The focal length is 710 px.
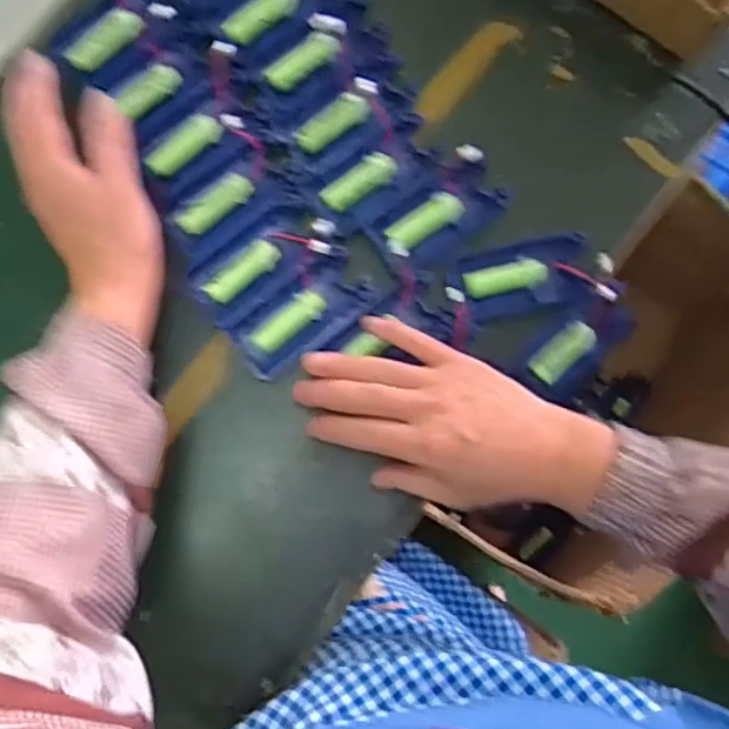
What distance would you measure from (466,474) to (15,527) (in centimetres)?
23.2

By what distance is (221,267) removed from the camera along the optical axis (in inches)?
17.89

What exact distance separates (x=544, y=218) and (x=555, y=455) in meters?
0.215

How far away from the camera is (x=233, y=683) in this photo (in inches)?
17.32

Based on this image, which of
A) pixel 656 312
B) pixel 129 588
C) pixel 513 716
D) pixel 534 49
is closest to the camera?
pixel 513 716

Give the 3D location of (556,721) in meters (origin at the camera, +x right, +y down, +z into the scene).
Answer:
(0.079, 0.147, 0.291)

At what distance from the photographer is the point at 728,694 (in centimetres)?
71.3

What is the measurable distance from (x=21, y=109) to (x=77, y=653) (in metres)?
0.301

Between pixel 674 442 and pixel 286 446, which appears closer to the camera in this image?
pixel 674 442

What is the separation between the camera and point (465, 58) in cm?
48.1

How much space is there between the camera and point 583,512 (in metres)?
0.382

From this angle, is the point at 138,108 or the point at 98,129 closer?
the point at 98,129

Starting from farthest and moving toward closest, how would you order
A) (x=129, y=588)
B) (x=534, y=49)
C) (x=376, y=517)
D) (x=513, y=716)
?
(x=534, y=49) > (x=376, y=517) > (x=129, y=588) > (x=513, y=716)

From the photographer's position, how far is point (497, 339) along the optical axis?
464mm

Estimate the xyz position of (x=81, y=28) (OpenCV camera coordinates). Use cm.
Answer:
(-19.0, -22.6, 47.6)

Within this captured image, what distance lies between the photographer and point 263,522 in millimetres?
459

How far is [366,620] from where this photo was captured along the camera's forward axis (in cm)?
49.5

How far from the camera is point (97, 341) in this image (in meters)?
0.385

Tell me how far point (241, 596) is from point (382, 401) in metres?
0.164

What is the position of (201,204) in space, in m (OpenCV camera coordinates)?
(-0.104, -0.103, 0.454)

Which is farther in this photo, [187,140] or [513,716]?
[187,140]

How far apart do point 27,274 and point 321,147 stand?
21.2cm

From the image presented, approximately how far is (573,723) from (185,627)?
0.254m
